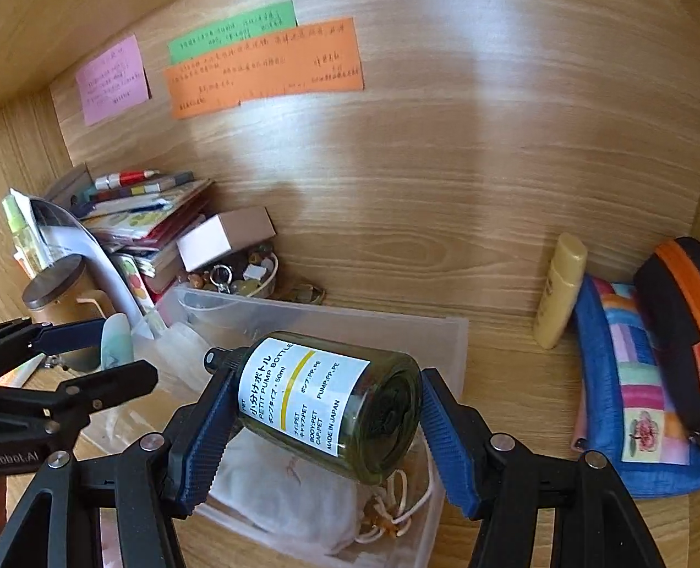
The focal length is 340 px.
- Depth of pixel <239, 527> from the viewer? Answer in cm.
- Roughly 11.9 centimeters.
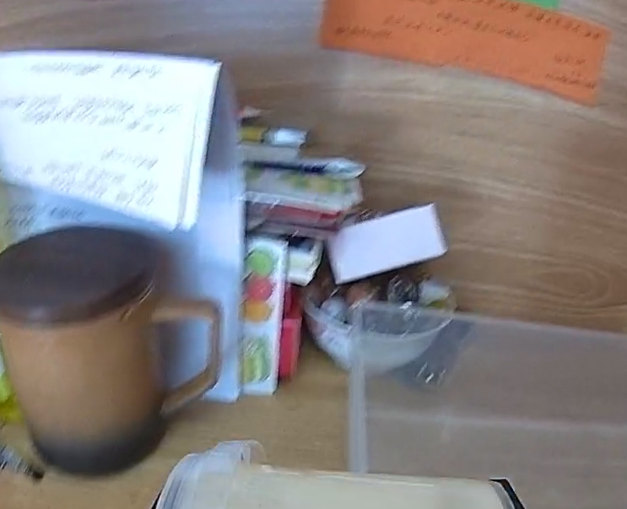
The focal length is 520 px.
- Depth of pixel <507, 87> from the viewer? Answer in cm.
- Roughly 34.7 centimeters.
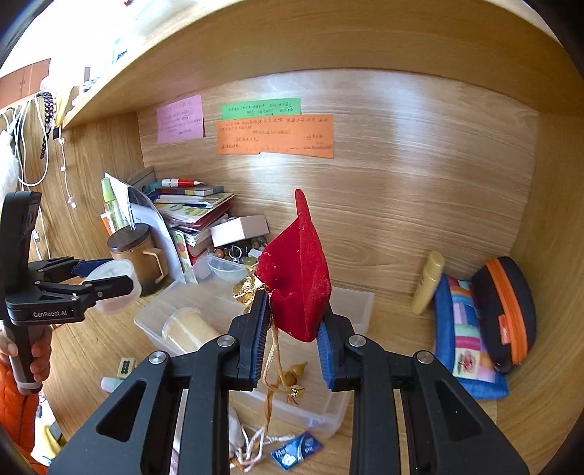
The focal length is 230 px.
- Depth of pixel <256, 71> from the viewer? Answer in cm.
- Roughly 24.3 centimeters.
